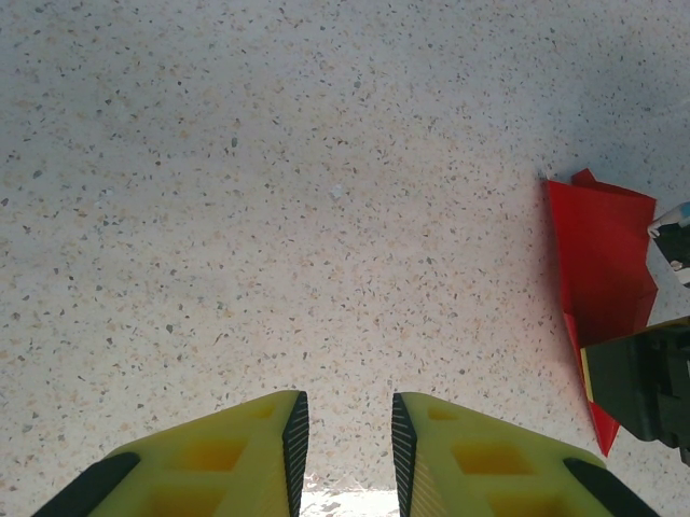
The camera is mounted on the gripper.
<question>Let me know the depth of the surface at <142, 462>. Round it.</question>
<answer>6 centimeters</answer>
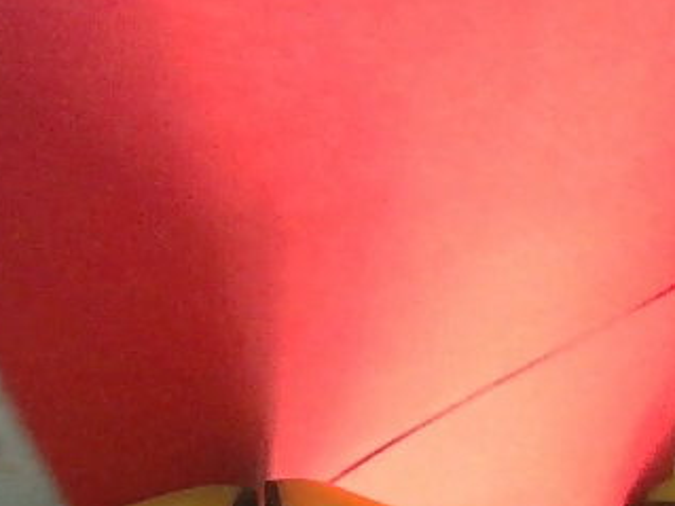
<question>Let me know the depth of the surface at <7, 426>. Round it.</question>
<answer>7 centimeters</answer>
